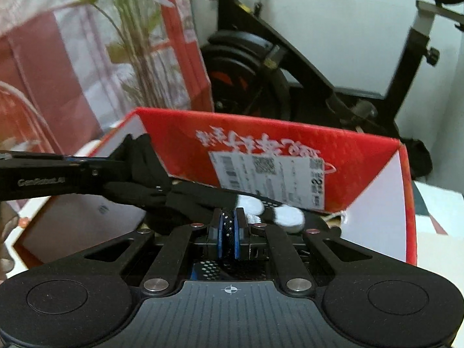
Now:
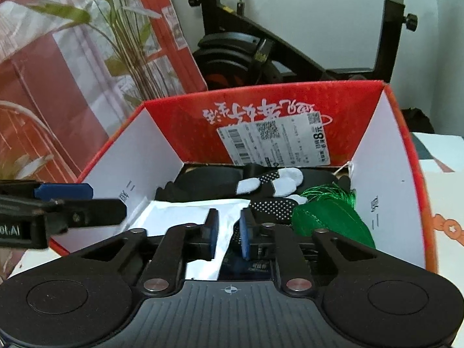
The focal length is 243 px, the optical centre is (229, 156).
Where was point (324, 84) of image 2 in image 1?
[334, 133]
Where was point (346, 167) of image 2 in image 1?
[339, 215]
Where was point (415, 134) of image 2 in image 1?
[416, 184]
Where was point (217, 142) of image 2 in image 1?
[207, 165]
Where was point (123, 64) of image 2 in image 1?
[125, 51]
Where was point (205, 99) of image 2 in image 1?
[201, 121]
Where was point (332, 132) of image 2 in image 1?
[332, 181]
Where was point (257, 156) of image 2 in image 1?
[247, 187]
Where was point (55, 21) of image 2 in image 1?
out of view
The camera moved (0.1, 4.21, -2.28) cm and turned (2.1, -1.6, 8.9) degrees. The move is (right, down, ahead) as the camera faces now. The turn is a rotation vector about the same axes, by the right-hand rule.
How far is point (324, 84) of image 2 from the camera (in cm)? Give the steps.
Same point in image 1: (334, 133)
Lens distortion: too large to triangulate
Depth by eye: about 21.7 cm
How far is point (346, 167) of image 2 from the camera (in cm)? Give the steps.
Same point in image 1: (339, 215)
Lens distortion: too large to triangulate
Depth by eye: about 26.7 cm
